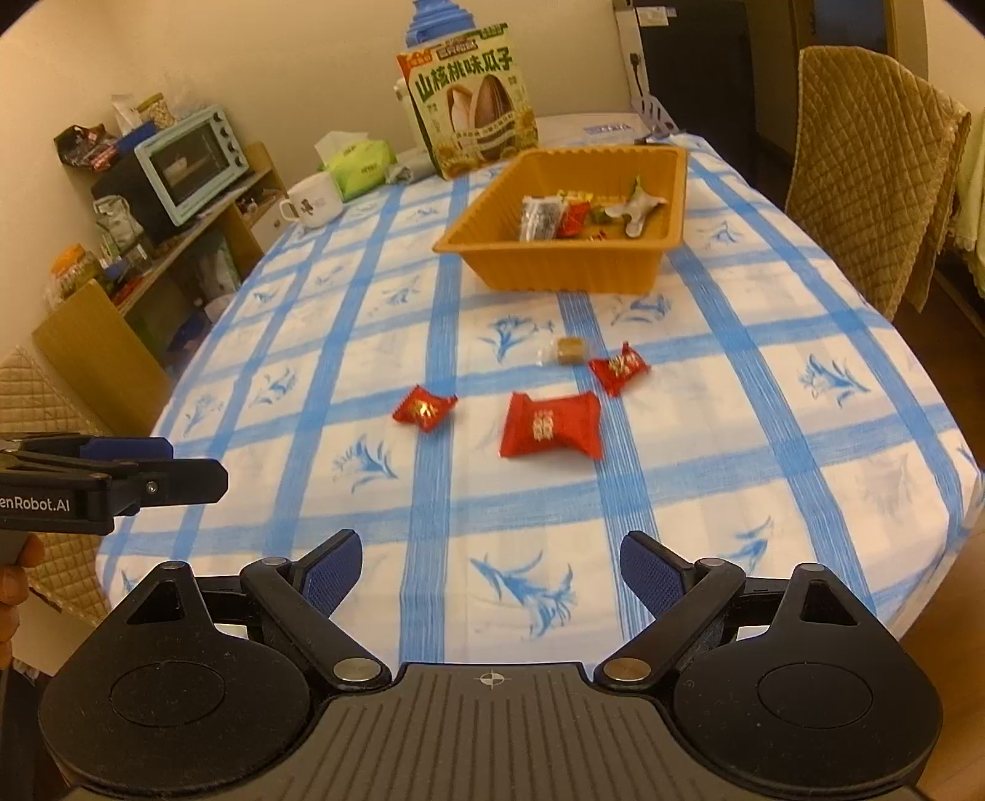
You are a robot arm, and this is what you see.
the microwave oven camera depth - 956 millimeters
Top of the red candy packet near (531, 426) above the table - 26 millimeters
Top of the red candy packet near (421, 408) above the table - 18 millimeters
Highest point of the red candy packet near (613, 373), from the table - 18 millimeters
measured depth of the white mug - 687 millimeters
